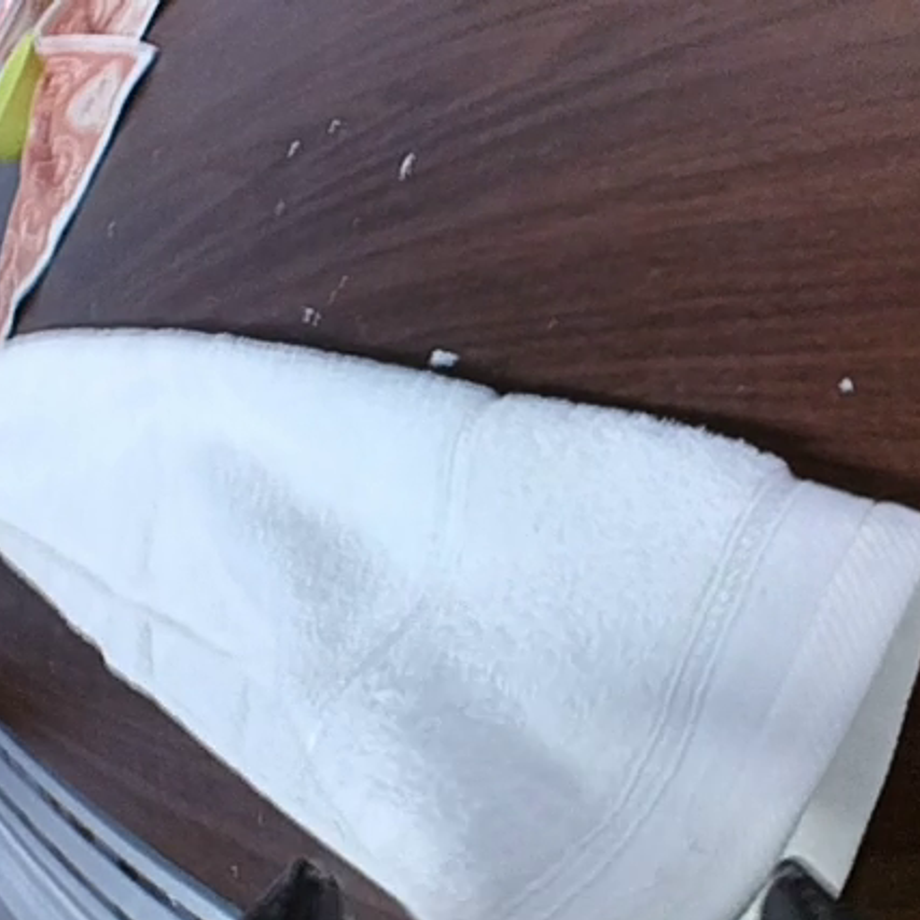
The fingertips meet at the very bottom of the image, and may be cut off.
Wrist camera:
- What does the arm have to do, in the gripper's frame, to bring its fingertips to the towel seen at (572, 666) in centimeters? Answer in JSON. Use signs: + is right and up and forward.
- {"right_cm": 0.5, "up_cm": 0.5, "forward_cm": 5.1}
